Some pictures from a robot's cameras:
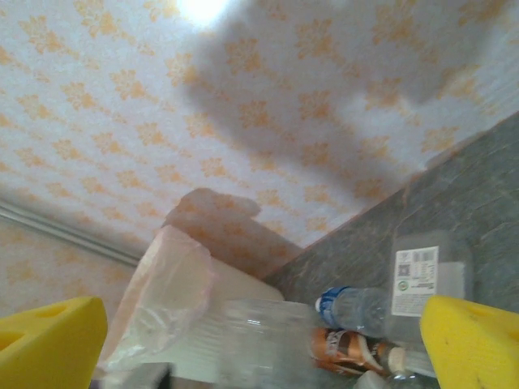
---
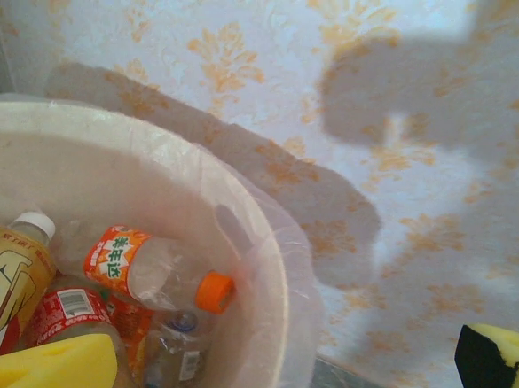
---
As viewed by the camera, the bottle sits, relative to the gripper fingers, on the left.
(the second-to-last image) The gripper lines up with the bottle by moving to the right.
